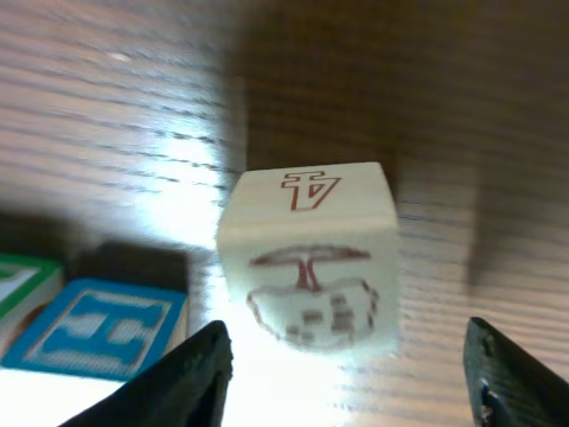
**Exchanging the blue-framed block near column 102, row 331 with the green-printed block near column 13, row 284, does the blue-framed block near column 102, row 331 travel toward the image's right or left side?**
left

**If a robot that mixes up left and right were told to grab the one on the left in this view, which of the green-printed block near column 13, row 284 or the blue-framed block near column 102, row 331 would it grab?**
the blue-framed block

